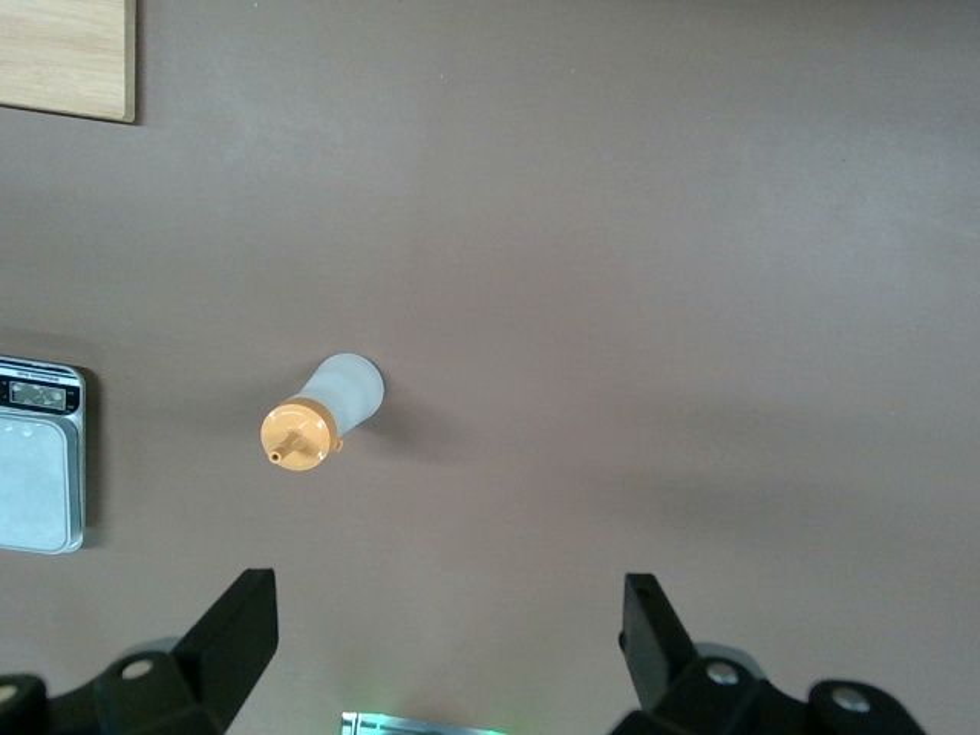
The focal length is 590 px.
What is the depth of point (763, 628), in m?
0.648
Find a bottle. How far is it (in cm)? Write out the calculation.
Position in the image: (303, 427)
Edges: (301, 391), (342, 434)
Size in pixels = √((342 - 301)² + (434 - 391)²) = 59 px
True size ≈ 4.7 cm
Distance = focal length × true size / size in pixels = 590 × 4.7 / 59 = 47.0 cm
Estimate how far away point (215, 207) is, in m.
0.562
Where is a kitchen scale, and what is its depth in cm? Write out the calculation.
Position in the image: (42, 394)
Edges: (42, 363), (42, 552)
Size in pixels = 552 - 363 = 189 px
True size ≈ 19.6 cm
Distance = focal length × true size / size in pixels = 590 × 19.6 / 189 = 61.2 cm
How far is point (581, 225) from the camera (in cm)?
55.9
